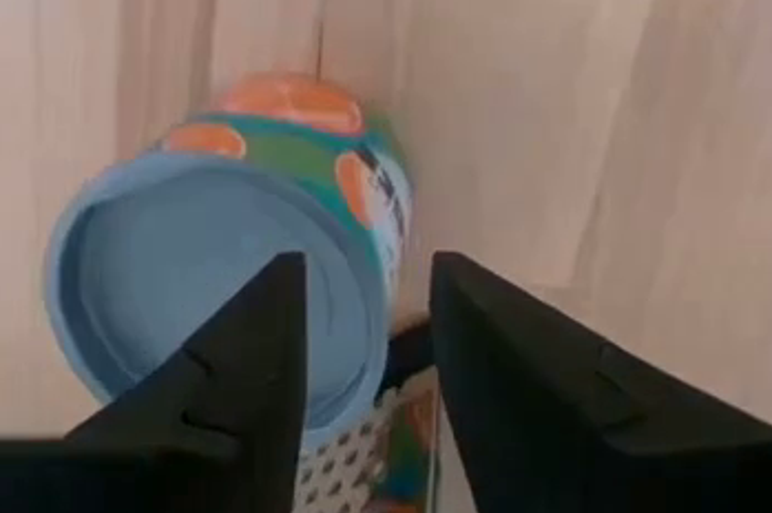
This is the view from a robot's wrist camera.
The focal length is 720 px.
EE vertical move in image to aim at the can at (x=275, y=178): up
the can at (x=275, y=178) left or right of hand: left
